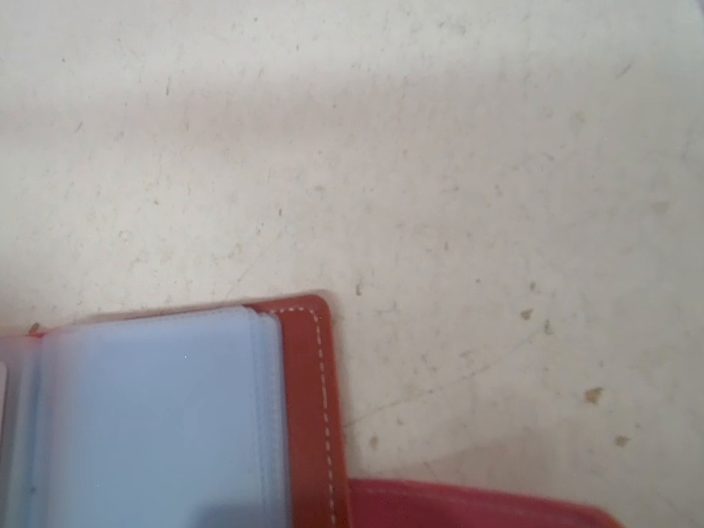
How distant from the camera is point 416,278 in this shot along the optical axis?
0.404ft

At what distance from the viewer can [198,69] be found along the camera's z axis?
5.90 inches

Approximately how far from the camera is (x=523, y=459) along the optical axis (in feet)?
0.354

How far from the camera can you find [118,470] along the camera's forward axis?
0.318 feet

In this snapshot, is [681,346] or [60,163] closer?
[681,346]

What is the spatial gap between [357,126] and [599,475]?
9.7cm

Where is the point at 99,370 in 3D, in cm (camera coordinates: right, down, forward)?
(-6.5, 2.6, 10.5)

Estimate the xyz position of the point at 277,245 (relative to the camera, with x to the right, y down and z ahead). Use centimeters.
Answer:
(-2.1, -0.5, 12.7)

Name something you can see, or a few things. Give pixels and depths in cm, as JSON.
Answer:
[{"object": "red card holder", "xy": [324, 403], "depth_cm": 10.4}]

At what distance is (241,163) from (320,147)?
24 millimetres

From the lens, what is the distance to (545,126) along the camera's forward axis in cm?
13.9

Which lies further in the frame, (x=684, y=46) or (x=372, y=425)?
(x=684, y=46)

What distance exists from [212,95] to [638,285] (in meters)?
0.122

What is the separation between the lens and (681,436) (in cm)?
11.1

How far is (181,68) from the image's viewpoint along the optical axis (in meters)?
0.150

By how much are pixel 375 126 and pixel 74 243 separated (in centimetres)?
9.6

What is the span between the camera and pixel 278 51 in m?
0.151

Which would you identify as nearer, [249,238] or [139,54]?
[249,238]
